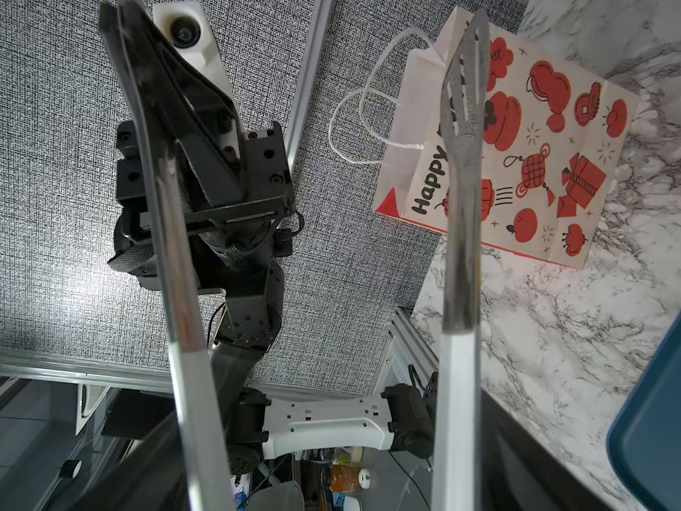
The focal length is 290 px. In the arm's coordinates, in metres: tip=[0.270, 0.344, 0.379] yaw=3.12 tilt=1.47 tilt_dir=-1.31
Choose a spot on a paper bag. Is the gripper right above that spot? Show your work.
Paper bag: at (534, 146)
Where the gripper would land: right of the picture
Gap right in the picture: about 0.038 m (measured parallel to the ground, though from here the point appears left of the landing spot)
Gap up in the picture: about 0.276 m
Picture right, in the arm's axes = (cos(yaw), sin(yaw)) = (cos(3.12), sin(3.12)) = (-1.000, 0.022)
Picture up, in the arm's axes = (-sin(yaw), cos(yaw)) = (-0.022, -1.000)
Move = gap right * picture right + gap up * picture up = 0.038 * (-1.000, 0.022) + 0.276 * (-0.022, -1.000) = (-0.044, -0.275) m
New position = tip + move = (0.270, 0.344) + (-0.044, -0.275) = (0.226, 0.069) m
Distance to move = sqrt((-0.044)^2 + (-0.275)^2) = 0.278 m
Lined up (within 0.02 m)? 0.278 >= 0.02, so no
